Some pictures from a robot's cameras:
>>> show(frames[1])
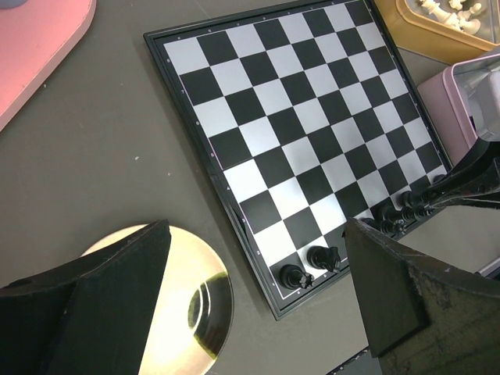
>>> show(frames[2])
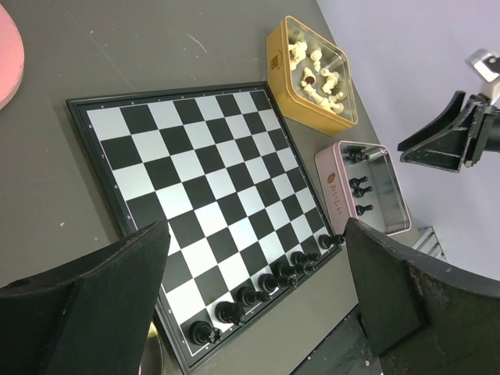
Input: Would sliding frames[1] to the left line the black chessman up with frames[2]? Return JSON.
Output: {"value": "yes"}
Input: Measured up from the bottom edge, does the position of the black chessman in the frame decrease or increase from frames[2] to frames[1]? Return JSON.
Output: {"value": "increase"}
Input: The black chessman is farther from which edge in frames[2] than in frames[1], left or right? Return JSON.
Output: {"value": "right"}
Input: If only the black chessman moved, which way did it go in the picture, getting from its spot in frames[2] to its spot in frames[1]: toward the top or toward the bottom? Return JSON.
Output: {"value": "toward the top"}
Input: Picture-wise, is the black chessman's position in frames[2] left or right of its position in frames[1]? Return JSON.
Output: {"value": "left"}
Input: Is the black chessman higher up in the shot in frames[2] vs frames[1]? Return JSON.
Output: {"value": "no"}
